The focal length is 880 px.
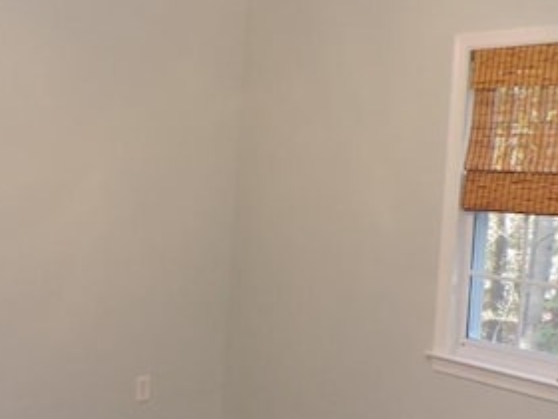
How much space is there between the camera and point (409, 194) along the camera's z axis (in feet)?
12.2

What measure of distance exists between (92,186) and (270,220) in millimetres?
906

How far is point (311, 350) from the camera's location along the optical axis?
13.5ft

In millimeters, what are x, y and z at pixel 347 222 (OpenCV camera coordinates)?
(299, 57, 3968)

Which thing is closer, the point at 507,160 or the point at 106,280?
the point at 507,160

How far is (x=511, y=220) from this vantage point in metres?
3.54

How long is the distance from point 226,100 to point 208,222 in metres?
0.63

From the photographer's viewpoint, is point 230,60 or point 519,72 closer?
point 519,72

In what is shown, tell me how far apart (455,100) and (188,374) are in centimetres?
191

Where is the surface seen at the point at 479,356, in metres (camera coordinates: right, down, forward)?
(0.78, 0.57, 3.56)

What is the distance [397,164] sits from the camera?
3778 mm

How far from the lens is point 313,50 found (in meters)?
4.14

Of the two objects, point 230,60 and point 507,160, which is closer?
point 507,160

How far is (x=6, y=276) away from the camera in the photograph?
146 inches

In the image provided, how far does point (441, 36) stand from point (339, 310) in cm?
126

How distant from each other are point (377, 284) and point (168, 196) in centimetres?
112

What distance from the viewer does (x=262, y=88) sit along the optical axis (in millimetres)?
4403

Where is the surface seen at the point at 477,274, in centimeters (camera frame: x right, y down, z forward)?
(78, 26, 362)

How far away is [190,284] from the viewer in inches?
173

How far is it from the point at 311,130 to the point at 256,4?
2.56 ft

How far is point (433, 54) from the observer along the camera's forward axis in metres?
3.67
